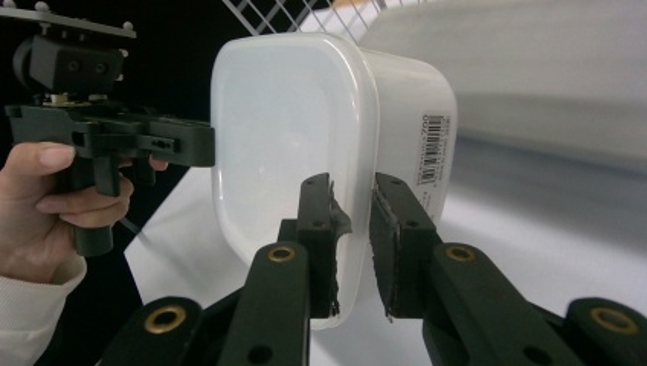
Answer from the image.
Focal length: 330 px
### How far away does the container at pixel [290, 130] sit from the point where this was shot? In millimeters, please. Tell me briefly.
Its depth is about 147 millimetres.

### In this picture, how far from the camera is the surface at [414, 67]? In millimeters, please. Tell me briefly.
Close to 137 millimetres.

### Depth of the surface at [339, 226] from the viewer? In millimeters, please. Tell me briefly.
95 millimetres from the camera.

